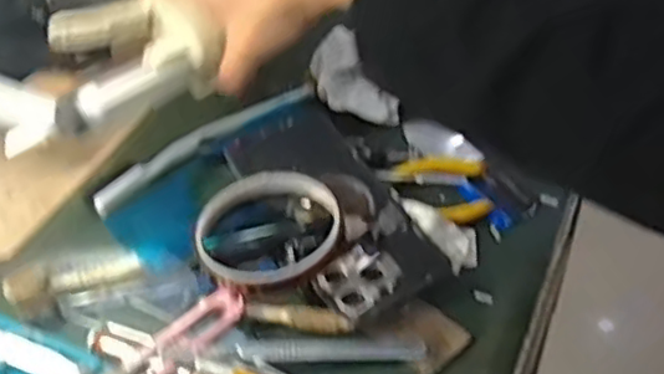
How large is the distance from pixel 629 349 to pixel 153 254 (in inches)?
36.36

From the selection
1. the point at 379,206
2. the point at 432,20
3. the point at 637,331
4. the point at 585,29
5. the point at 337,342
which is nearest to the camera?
the point at 585,29

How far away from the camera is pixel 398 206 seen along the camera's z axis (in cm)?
45.4

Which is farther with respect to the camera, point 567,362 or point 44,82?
point 567,362

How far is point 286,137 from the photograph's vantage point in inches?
19.47

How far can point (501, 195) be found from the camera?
48.1 cm

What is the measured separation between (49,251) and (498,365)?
27.2cm

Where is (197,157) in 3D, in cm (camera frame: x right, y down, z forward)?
(-9.0, -2.0, 50.2)

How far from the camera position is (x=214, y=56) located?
453mm

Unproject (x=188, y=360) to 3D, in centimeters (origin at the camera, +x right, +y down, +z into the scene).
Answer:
(-7.4, 8.9, 38.6)

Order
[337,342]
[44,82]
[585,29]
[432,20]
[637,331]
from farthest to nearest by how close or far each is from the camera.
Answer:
[637,331] > [44,82] > [337,342] > [432,20] > [585,29]

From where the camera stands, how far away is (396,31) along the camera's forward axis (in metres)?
0.372

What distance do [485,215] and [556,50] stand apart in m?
0.152

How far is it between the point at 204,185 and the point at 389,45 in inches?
6.63

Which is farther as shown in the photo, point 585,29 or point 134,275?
point 134,275

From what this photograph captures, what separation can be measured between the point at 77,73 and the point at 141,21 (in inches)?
4.17

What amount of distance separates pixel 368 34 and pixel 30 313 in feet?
0.788

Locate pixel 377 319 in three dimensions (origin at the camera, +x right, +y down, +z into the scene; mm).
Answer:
(25, 72, 411)

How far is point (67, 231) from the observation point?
470mm

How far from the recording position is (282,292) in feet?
1.361

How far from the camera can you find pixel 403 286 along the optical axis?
0.413 metres

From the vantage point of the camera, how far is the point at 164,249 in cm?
44.5

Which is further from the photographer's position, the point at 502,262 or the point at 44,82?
the point at 44,82
